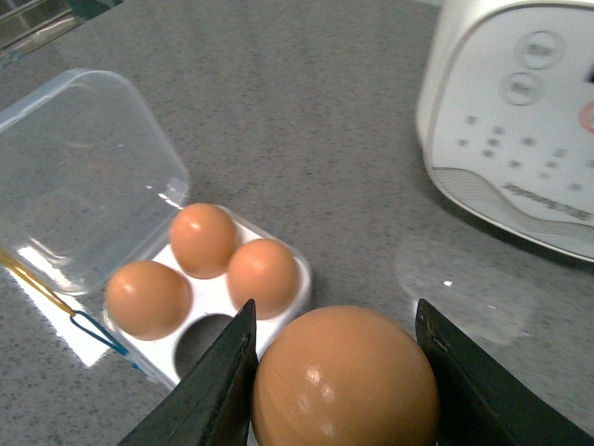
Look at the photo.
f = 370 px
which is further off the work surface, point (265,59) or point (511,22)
Point (511,22) is higher.

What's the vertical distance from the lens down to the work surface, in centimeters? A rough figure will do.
It's 23 cm up.

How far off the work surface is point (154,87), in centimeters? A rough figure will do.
Its height is 0 cm.

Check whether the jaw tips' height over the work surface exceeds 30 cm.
No

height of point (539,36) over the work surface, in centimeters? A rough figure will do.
Its height is 14 cm.

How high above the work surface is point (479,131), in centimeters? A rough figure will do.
Its height is 8 cm.

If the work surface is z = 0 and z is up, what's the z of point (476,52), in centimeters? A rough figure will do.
It's 13 cm up.

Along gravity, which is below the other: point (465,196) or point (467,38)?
Point (465,196) is lower.

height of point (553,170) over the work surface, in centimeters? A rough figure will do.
Its height is 8 cm.

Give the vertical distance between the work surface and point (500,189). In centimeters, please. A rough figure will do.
Its height is 5 cm.

